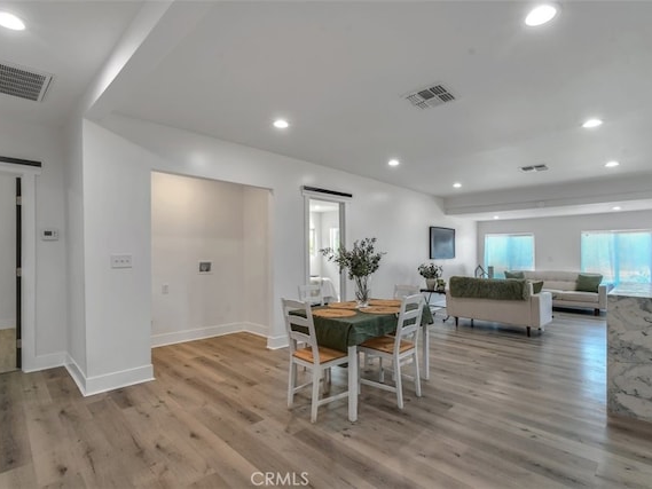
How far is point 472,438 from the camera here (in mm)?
2410

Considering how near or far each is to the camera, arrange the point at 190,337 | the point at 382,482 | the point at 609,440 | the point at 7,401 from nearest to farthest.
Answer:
the point at 382,482
the point at 609,440
the point at 7,401
the point at 190,337

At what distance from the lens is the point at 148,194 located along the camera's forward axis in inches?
142

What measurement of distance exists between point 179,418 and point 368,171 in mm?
4506

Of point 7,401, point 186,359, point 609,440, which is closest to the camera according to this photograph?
point 609,440

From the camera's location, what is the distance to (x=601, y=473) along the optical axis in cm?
201

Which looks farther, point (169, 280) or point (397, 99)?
point (169, 280)

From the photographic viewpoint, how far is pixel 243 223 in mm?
5641

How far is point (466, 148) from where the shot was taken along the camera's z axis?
460 cm

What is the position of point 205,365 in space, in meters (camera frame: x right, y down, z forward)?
(-1.35, 1.36, 3.92)

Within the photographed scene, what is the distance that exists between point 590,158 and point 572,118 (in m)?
2.01

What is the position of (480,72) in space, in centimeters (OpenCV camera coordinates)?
(116, -129, 264)

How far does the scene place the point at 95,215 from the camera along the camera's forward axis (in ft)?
10.7

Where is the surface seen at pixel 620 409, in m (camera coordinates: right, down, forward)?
(2.25, 1.26, 2.69)

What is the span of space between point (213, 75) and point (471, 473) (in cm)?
319

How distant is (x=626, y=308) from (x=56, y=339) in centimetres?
548

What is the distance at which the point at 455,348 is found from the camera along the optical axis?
464 centimetres

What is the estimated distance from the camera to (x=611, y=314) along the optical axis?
277 cm

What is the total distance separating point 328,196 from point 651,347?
13.2 ft

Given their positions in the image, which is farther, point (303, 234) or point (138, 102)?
point (303, 234)

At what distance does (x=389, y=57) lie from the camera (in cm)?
244

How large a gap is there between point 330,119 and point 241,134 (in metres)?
1.10
